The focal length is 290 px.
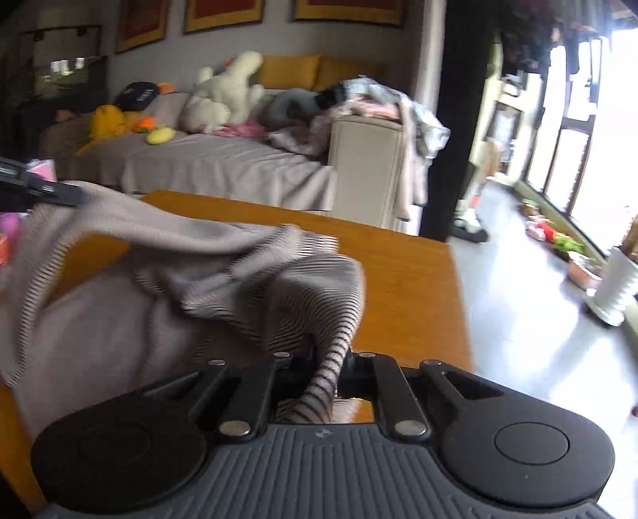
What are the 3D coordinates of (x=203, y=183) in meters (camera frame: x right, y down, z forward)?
(-0.524, -0.380, 1.206)

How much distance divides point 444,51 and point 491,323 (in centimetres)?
129.0

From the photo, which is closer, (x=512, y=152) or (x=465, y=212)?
(x=465, y=212)

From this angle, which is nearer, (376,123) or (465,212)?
(376,123)

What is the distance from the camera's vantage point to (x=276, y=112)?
1.457 meters

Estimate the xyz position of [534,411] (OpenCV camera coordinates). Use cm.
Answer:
(5.1, 3.4, 5.2)

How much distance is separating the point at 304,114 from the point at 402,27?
2.794 ft

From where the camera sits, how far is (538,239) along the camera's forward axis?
6.658 ft

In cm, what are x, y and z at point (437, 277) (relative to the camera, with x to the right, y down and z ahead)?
(15.4, 1.0, 37.8)

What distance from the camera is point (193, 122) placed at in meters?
1.549

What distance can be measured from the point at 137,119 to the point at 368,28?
1.695 meters

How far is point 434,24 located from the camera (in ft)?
3.113

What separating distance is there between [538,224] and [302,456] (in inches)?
114.64

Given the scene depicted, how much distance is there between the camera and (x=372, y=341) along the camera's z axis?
0.897 ft

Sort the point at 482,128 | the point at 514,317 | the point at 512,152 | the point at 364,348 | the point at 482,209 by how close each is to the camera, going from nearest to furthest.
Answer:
the point at 364,348 < the point at 514,317 < the point at 482,128 < the point at 482,209 < the point at 512,152

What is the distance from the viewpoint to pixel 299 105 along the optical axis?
143.1 centimetres

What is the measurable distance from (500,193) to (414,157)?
2.653 metres

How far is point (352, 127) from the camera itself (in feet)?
3.136

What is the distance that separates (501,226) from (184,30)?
2.995m

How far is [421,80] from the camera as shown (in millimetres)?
1107

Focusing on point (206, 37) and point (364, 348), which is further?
point (206, 37)

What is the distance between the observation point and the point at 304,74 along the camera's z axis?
4.973 feet

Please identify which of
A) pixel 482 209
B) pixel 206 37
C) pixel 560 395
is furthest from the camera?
pixel 482 209
